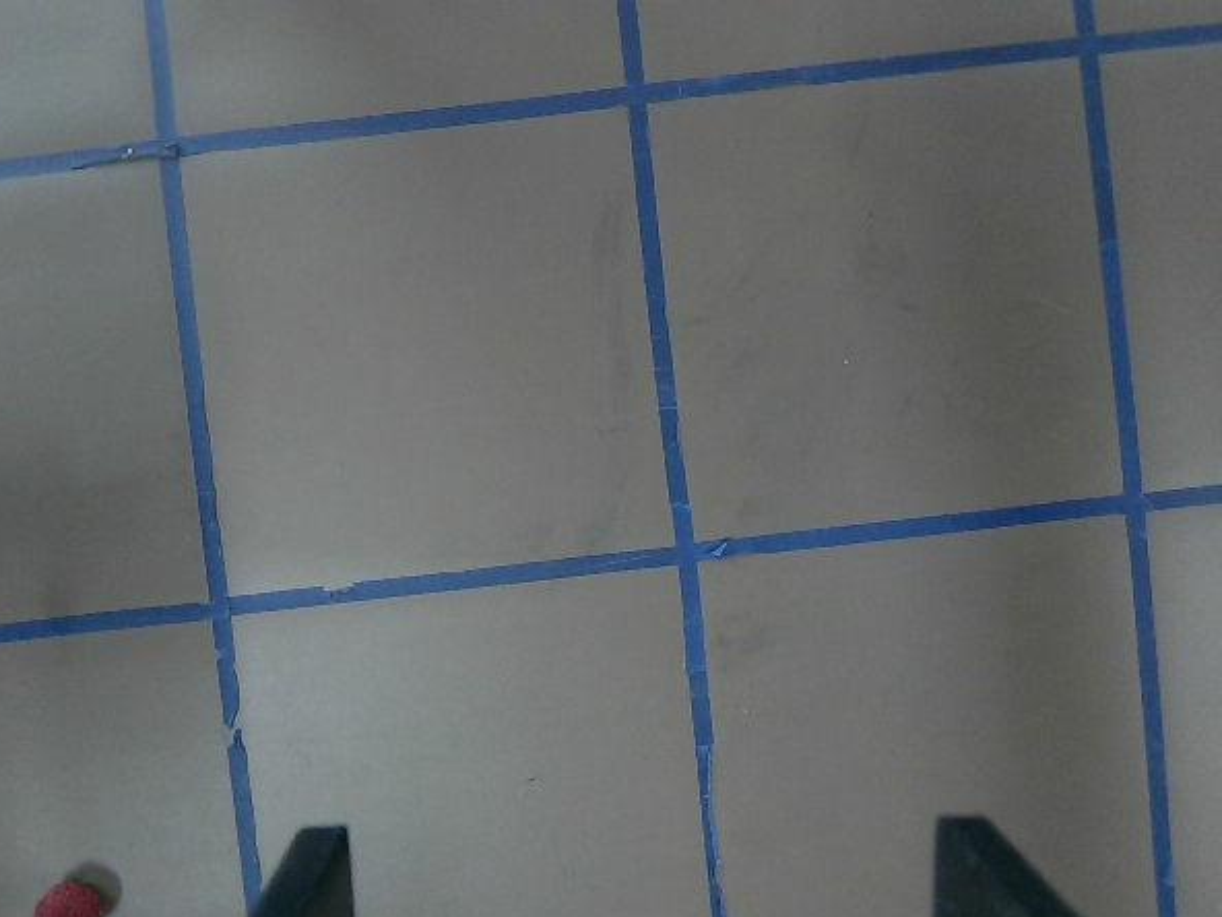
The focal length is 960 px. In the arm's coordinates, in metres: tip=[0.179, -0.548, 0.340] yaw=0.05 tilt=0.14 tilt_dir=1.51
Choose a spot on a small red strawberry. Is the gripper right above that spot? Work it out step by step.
Small red strawberry: pixel (69, 913)
Where the gripper would land: (587, 631)
Error right in the image ≈ -0.261 m
Error up in the image ≈ -0.132 m
Image right, in the arm's axes = (cos(yaw), sin(yaw)) = (cos(0.05), sin(0.05)) = (0.999, 0.050)
Image up, in the arm's axes = (-sin(yaw), cos(yaw)) = (-0.050, 0.999)
Move = error right × image right + error up × image up = -0.261 × (0.999, 0.050) + (-0.132) × (-0.050, 0.999) = (-0.254, -0.145) m
New position = tip + move = (0.179, -0.548) + (-0.254, -0.145) = (-0.075, -0.693) m
Length of the move = √((-0.254)² + (-0.145)²) = 0.292 m
Lined up (within 0.02 m)? 0.292 ≥ 0.02, so no
